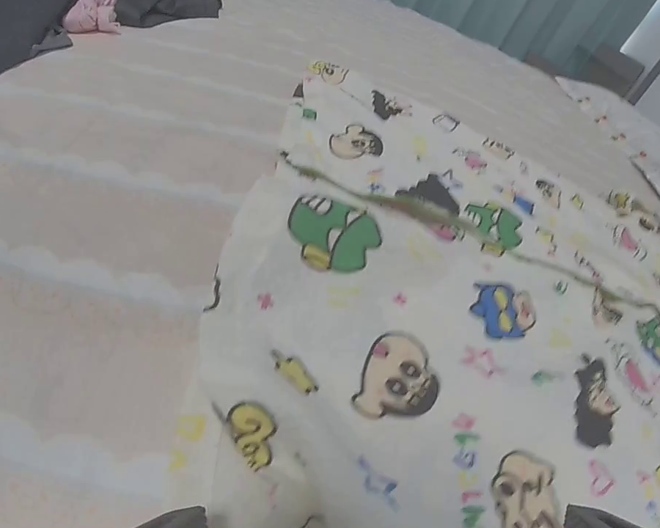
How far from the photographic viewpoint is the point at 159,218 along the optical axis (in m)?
0.195

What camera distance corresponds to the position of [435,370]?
0.171m

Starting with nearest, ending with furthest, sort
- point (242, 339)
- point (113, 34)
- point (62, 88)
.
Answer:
point (242, 339), point (62, 88), point (113, 34)

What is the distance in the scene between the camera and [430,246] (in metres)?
0.216

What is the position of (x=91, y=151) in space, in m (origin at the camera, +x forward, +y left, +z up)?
(0.220, 0.149, 0.073)

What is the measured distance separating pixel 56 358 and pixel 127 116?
7.69 inches

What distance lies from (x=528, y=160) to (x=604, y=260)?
0.155 metres

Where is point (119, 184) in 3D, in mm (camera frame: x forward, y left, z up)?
(206, 119, 47)

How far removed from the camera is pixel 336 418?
5.51 inches

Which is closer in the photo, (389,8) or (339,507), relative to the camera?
(339,507)

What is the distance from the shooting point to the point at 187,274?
174 millimetres

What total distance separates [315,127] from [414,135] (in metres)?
0.091

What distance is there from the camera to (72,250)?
0.166m

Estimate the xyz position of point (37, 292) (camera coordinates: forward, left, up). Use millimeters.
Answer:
(145, 127, -8)

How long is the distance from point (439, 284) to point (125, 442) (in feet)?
0.566

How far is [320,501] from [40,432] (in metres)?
0.102

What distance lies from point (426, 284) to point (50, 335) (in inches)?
7.19

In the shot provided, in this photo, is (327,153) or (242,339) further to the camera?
(327,153)

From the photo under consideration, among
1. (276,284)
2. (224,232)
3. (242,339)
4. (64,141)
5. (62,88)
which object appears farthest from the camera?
(62,88)

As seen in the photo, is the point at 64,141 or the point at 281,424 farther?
the point at 64,141

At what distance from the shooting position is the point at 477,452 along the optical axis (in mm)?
144

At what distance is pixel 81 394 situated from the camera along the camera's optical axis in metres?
0.122

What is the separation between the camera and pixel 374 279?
195 millimetres
